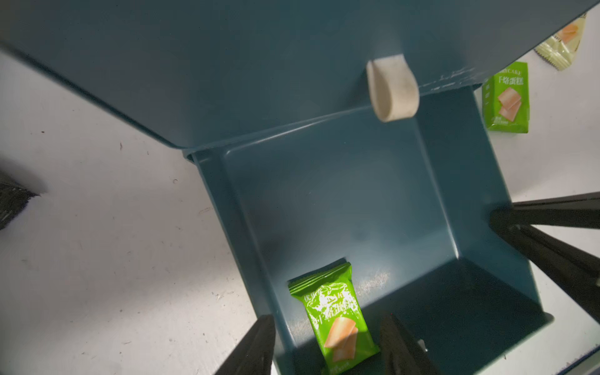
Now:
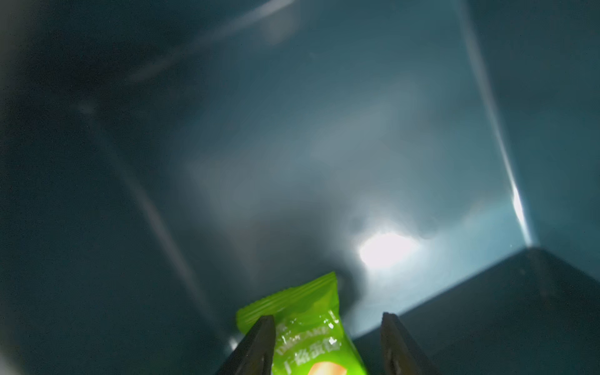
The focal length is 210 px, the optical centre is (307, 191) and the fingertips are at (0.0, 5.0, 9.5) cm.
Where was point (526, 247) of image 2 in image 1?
[456, 258]
